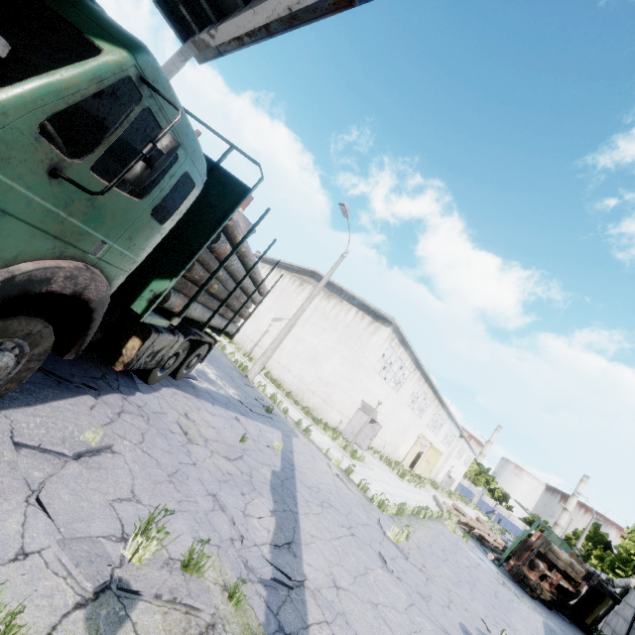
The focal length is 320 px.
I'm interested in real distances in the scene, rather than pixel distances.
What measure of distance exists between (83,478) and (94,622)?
4.77ft

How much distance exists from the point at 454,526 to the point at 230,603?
19.0 m

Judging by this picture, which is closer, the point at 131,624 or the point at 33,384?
the point at 131,624

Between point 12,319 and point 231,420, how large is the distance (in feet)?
21.7

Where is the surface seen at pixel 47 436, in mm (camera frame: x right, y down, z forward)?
(-3064, 1343, 3598)

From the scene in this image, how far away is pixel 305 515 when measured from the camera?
6586mm

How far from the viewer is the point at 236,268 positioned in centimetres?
624

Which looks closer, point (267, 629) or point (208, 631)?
point (208, 631)

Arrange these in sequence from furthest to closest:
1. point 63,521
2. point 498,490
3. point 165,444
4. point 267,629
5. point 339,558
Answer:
point 498,490, point 339,558, point 165,444, point 267,629, point 63,521

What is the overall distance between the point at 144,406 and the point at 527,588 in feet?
68.9

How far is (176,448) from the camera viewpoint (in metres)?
5.44

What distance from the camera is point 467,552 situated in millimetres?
15500

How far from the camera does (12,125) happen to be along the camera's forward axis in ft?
6.27

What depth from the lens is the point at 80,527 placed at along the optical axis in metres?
2.99

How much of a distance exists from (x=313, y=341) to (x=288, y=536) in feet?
58.7

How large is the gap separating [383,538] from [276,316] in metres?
19.3

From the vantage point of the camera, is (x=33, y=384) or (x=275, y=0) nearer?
(x=33, y=384)

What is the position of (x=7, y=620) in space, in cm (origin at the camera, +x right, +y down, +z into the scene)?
(-202, 198, 207)

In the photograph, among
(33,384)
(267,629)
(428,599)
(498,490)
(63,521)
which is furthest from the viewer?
(498,490)

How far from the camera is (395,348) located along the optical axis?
2228 cm

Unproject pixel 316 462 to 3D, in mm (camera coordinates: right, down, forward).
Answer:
(-51, 5025, 10977)

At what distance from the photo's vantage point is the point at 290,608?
391 centimetres

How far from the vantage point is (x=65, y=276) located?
115 inches
